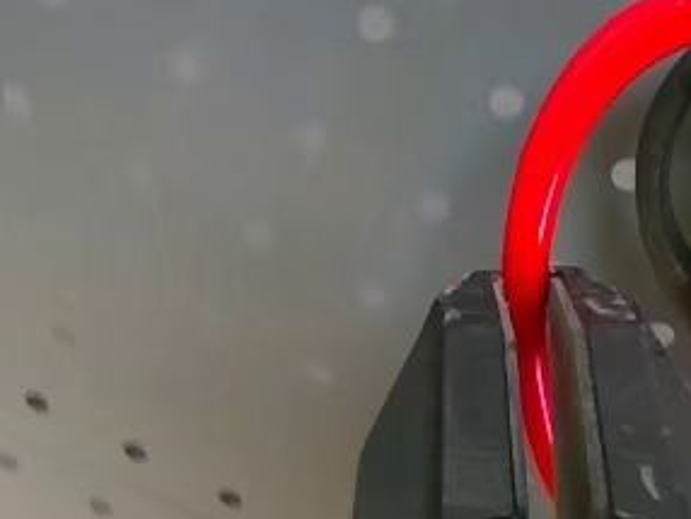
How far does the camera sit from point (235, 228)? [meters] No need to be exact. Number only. 0.18
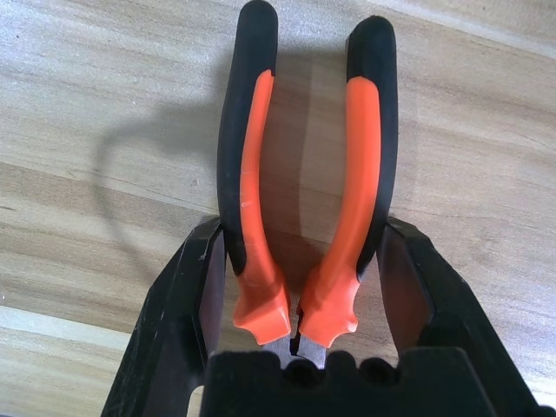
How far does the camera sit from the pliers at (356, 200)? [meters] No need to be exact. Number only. 0.10
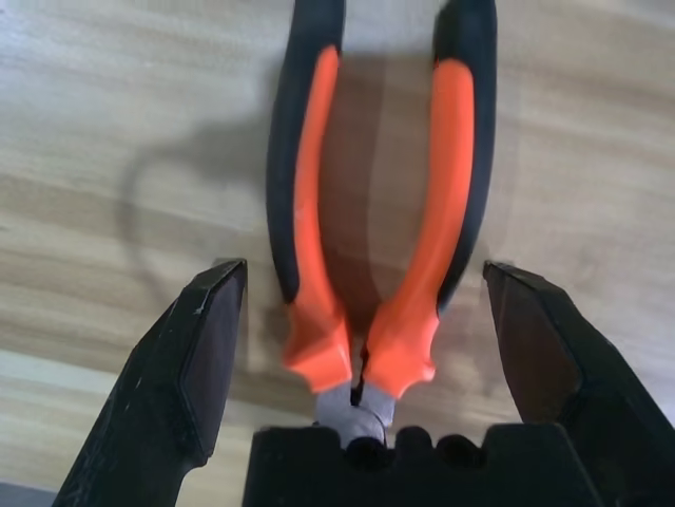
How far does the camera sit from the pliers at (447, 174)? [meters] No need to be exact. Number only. 0.10
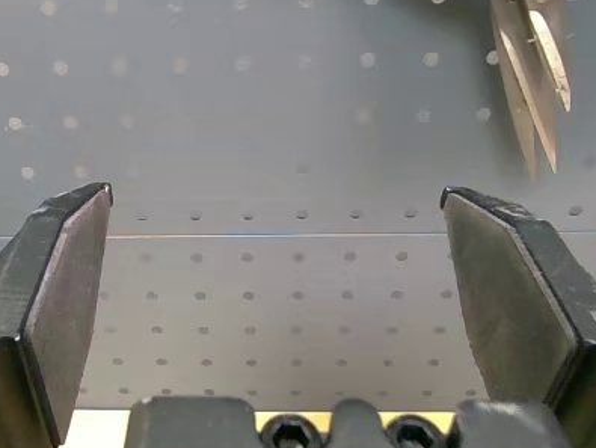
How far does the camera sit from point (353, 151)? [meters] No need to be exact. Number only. 0.25
